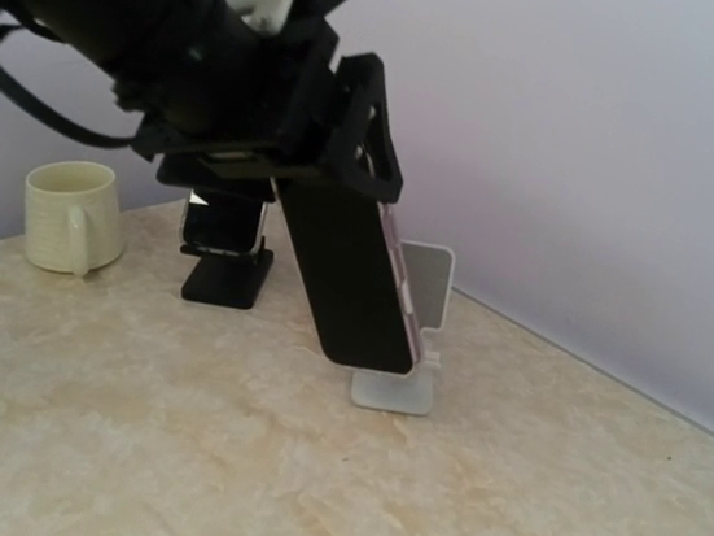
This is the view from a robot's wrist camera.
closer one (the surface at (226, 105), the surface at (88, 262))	the surface at (226, 105)
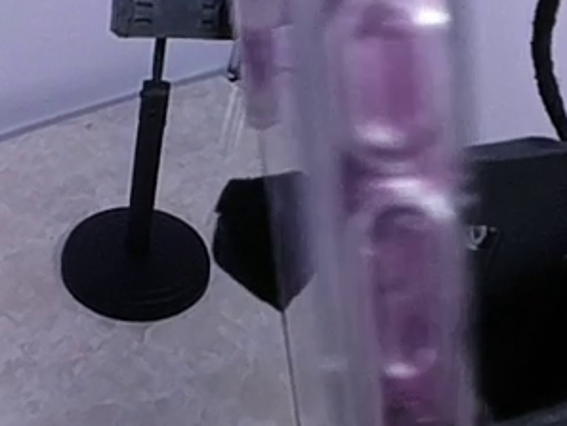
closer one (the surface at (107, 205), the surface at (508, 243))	the surface at (508, 243)
